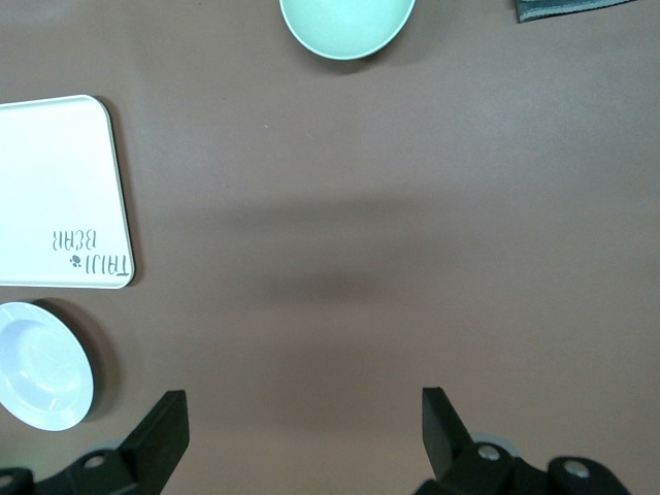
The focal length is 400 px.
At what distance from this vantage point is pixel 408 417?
1.680ft

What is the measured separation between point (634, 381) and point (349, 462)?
0.363 meters

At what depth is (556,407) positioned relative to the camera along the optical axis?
18.19 inches

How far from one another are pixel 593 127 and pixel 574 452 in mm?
370

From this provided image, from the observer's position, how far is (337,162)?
46.4cm

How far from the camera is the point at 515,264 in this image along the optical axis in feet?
1.441

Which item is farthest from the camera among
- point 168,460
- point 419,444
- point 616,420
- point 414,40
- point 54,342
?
point 54,342

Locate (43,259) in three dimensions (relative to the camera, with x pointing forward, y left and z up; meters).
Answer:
(0.606, 0.443, -0.016)

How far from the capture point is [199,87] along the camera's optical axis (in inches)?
19.12

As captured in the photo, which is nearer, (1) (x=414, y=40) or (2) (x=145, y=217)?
(1) (x=414, y=40)

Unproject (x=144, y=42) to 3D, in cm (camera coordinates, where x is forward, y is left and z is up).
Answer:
(49.1, 23.3, 25.6)

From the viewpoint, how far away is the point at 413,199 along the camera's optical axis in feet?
1.481

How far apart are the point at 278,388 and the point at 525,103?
46.0cm

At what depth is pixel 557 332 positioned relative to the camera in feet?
1.455

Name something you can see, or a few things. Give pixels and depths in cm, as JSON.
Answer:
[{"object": "plate", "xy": [40, 364], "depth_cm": 64.3}, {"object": "tray", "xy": [52, 175], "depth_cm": 56.7}]

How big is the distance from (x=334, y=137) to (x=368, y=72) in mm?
78

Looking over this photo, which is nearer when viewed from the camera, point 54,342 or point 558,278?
point 558,278

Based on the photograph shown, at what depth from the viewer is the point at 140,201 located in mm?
543
